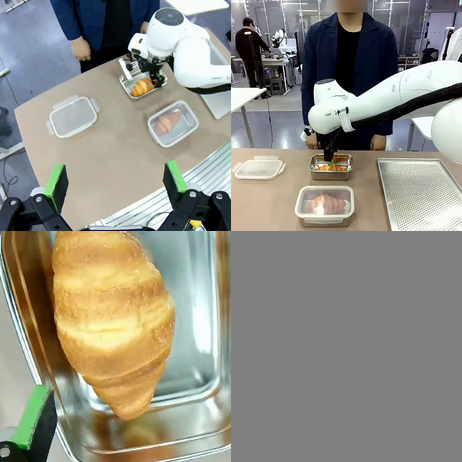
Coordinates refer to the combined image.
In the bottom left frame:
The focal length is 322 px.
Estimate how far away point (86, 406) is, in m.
0.228
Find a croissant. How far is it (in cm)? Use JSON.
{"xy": [110, 318], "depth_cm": 15.8}
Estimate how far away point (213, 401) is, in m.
0.232
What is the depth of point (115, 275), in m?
0.157
